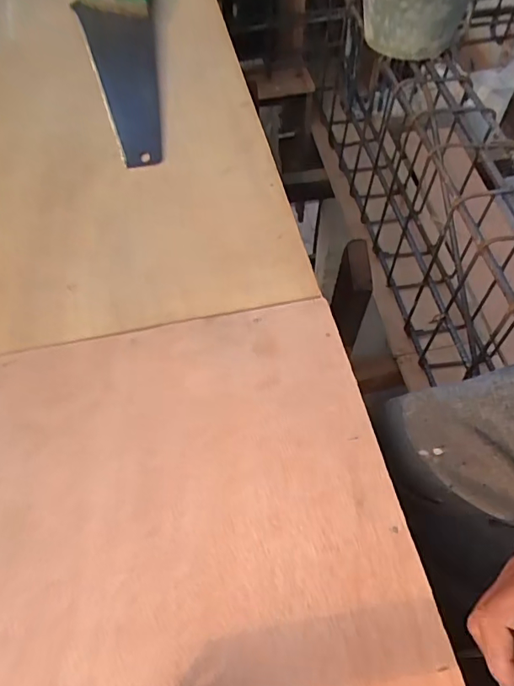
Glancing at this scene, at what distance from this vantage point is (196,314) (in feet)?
1.72

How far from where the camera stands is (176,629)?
0.36m

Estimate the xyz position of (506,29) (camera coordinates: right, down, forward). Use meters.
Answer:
(0.774, -0.967, 1.579)

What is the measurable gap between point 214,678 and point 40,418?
0.847 feet

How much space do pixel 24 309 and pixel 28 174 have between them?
26.2 centimetres

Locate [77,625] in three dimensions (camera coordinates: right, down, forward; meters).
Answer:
(-0.132, 0.208, 0.365)

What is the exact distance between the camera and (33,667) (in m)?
0.35

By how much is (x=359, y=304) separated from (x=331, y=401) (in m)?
0.40

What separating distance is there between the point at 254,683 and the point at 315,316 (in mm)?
324

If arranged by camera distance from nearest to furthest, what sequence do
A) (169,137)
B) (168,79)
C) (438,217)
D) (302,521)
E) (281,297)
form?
(302,521), (281,297), (169,137), (168,79), (438,217)

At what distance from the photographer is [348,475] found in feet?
1.38

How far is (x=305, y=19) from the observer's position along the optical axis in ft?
4.99

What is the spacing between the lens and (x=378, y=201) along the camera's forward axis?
4.197ft

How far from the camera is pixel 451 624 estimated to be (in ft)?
1.79

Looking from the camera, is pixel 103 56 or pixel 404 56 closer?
pixel 103 56

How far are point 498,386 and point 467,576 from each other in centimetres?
24.1

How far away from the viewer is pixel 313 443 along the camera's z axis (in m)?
0.44

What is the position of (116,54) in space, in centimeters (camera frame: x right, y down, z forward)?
(-22.5, -46.4, 84.5)

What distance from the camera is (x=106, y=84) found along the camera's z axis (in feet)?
2.71

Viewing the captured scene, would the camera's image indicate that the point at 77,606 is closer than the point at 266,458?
Yes

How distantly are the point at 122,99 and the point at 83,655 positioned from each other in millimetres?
747

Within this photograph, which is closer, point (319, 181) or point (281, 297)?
point (281, 297)

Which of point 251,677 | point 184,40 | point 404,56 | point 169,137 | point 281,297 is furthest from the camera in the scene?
point 404,56
